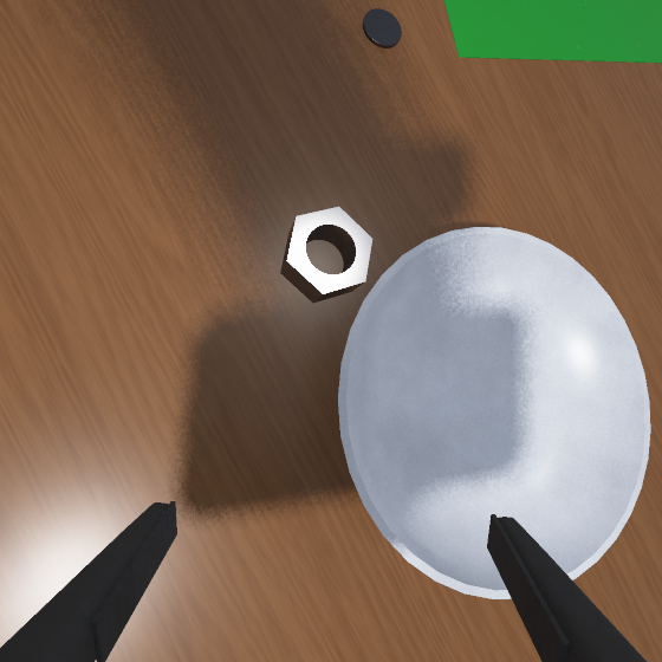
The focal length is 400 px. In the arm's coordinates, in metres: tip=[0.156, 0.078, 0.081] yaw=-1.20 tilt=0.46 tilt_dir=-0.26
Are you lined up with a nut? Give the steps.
Nut: at (335, 234)
Going straight down, the gripper lands at: (292, 478)
Offset right in the picture ≈ 0.011 m
Offset up in the picture ≈ 0.099 m
Picture right, in the arm's axes = (cos(yaw), sin(yaw)) = (cos(-1.20), sin(-1.20)) = (0.362, -0.932)
Picture up, in the arm's axes = (-sin(yaw), cos(yaw)) = (0.932, 0.362)
Move = offset right × picture right + offset up × picture up = 0.011 × (0.362, -0.932) + 0.099 × (0.932, 0.362) = (0.096, 0.026) m
Target = tip + move = (0.156, 0.078) + (0.096, 0.026) = (0.252, 0.104) m
Length of the move = √(0.096² + 0.026²) = 0.099 m
Lined up (within 0.02 m)? 0.099 ≥ 0.02, so no
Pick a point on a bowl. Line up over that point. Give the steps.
Bowl: at (493, 406)
Going straight down, the gripper lands at: (292, 478)
Offset right in the picture ≈ 0.089 m
Offset up in the picture ≈ 0.031 m
Picture right, in the arm's axes = (cos(yaw), sin(yaw)) = (cos(-1.20), sin(-1.20)) = (0.362, -0.932)
Picture up, in the arm's axes = (-sin(yaw), cos(yaw)) = (0.932, 0.362)
Move = offset right × picture right + offset up × picture up = 0.089 × (0.362, -0.932) + 0.031 × (0.932, 0.362) = (0.061, -0.072) m
Target = tip + move = (0.156, 0.078) + (0.061, -0.072) = (0.217, 0.006) m
Length of the move = √(0.061² + (-0.072)²) = 0.094 m
Lined up to begin with (within 0.02 m)? 0.094 ≥ 0.02, so no
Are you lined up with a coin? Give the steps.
Coin: at (382, 28)
Going straight down, the gripper lands at: (292, 478)
Offset right in the picture ≈ 0.034 m
Offset up in the picture ≈ 0.211 m
Picture right, in the arm's axes = (cos(yaw), sin(yaw)) = (cos(-1.20), sin(-1.20)) = (0.362, -0.932)
Picture up, in the arm's axes = (-sin(yaw), cos(yaw)) = (0.932, 0.362)
Move = offset right × picture right + offset up × picture up = 0.034 × (0.362, -0.932) + 0.211 × (0.932, 0.362) = (0.209, 0.045) m
Target = tip + move = (0.156, 0.078) + (0.209, 0.045) = (0.365, 0.123) m
Length of the move = √(0.209² + 0.045²) = 0.214 m
Lined up (within 0.02 m)? 0.214 ≥ 0.02, so no
